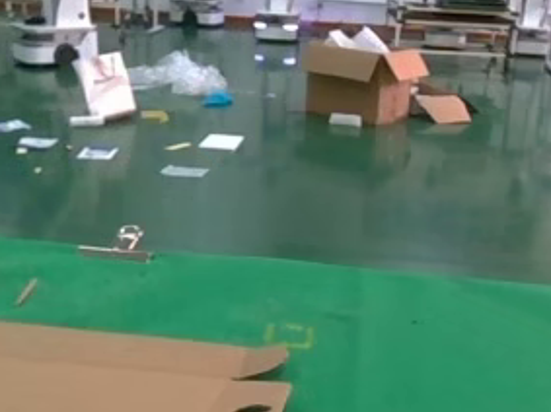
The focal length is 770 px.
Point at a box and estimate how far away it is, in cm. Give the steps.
Location: (367, 84)
Edges: (308, 80), (408, 89)
Size in pixels = sqrt((408 - 308)^2 + (89 - 80)^2) = 100 px
True size: about 56.2 cm
Distance = focal length * true size / size in pixels = 770 * 56.2 / 100 = 432.7 cm
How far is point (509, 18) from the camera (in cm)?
531.9
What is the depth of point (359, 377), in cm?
58.0
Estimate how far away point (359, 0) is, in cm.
592.3
